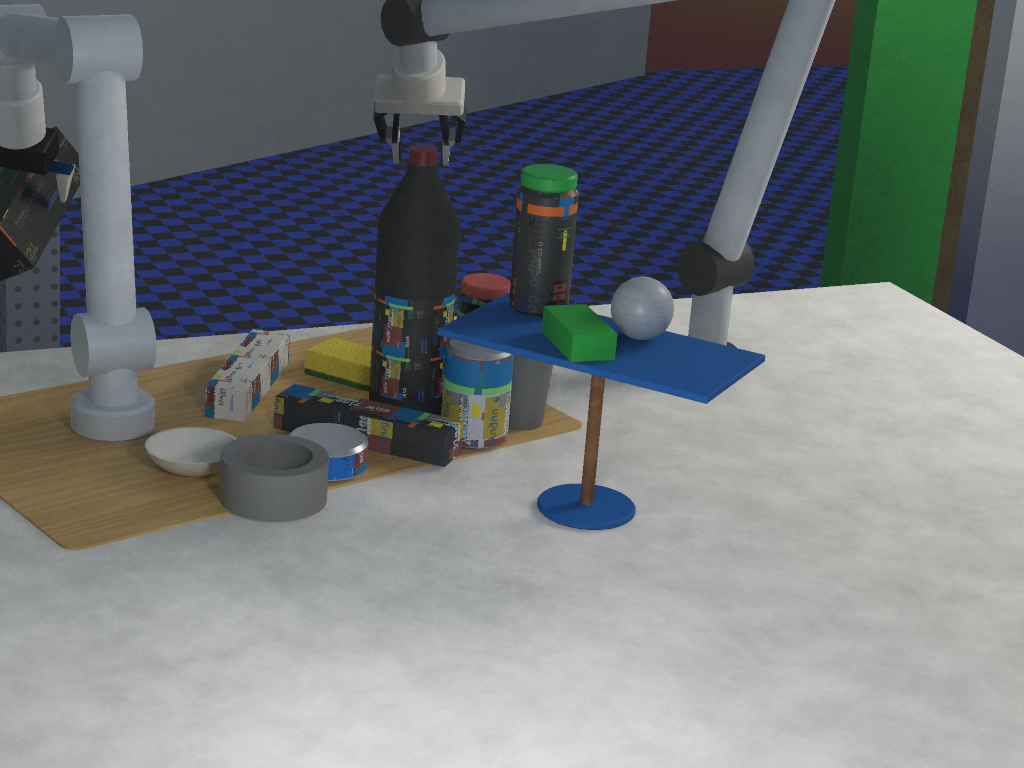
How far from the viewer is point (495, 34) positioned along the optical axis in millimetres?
6756

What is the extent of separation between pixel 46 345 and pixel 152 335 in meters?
2.202

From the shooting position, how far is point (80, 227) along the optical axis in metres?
5.346

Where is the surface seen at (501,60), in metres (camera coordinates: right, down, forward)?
(-0.034, -1.042, 6.818)

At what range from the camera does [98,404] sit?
2.233m

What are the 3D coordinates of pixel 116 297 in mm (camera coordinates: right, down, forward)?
(-411, -90, 2200)

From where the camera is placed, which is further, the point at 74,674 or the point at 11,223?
the point at 11,223

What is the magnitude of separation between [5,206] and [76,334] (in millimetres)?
294

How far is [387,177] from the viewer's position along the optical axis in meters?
5.987

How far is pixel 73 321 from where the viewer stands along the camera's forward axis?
7.309ft

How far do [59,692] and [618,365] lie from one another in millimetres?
622

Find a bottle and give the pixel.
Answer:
(414, 287)

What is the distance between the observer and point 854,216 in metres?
4.202

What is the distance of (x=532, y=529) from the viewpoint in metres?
2.113

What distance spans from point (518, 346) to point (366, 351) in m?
0.427

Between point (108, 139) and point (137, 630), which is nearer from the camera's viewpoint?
point (137, 630)

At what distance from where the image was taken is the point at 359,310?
4910 millimetres

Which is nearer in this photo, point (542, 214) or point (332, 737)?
point (332, 737)
